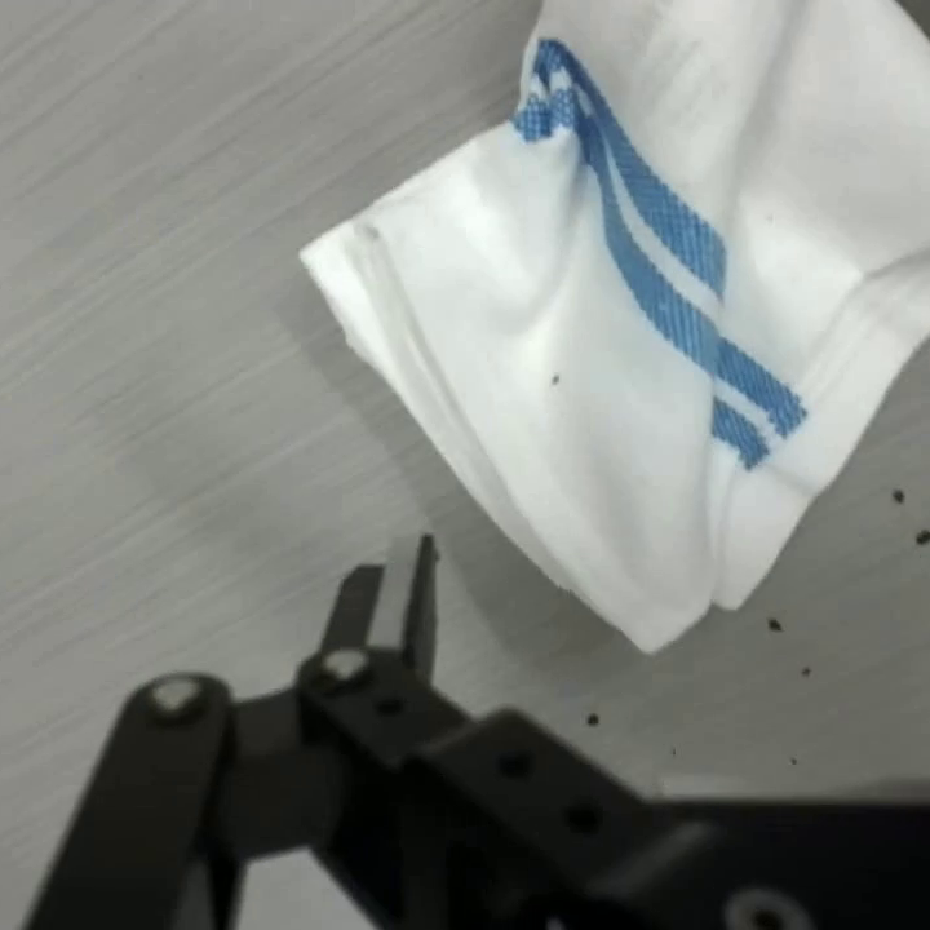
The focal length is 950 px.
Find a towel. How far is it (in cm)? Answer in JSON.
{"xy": [642, 295], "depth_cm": 23.5}
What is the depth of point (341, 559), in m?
0.295
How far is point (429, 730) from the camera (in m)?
0.104
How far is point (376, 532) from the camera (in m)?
0.291
